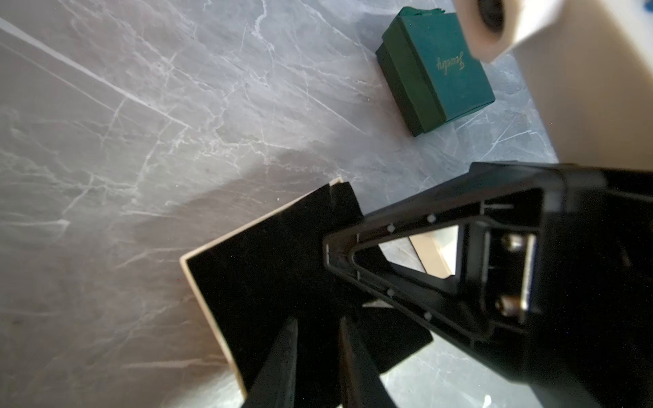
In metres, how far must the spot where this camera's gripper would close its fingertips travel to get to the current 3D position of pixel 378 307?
0.03

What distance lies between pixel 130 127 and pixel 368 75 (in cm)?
17.6

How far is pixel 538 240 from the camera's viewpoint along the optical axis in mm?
67

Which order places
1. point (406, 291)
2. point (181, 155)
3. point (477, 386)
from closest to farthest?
point (406, 291)
point (181, 155)
point (477, 386)

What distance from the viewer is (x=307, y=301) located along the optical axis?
103 millimetres

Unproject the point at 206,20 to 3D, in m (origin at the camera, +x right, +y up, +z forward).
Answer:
(-0.074, 0.110, 0.150)

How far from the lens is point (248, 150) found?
0.14 m

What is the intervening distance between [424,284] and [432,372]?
11.5 cm

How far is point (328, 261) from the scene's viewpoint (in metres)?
0.10

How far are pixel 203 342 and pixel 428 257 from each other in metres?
0.16

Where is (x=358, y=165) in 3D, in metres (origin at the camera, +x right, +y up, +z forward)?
(0.030, 0.026, 0.178)

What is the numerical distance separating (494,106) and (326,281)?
305mm

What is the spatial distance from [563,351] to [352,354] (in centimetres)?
6.2

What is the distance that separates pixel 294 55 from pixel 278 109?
0.151ft

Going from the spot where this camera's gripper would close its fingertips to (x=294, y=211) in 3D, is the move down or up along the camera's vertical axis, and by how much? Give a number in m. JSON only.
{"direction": "up", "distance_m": 0.045}

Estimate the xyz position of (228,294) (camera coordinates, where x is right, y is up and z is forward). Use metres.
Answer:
(-0.040, -0.038, 0.100)

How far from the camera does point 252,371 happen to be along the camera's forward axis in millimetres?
95

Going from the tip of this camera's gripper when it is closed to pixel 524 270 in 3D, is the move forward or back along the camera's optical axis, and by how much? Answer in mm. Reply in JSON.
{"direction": "back", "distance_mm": 24}

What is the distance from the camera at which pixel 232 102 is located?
0.15 metres

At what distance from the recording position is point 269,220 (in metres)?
0.11

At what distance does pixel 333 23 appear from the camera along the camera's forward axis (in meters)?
0.20

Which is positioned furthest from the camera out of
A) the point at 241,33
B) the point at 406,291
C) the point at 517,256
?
the point at 241,33

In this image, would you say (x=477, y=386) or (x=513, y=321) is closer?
(x=513, y=321)

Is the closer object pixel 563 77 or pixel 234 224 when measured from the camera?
pixel 563 77

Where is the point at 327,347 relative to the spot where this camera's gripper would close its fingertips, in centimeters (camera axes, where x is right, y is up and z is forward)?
(0.3, -1.0, 0.5)

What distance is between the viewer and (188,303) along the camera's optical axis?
0.12 meters

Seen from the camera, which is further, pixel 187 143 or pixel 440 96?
pixel 440 96
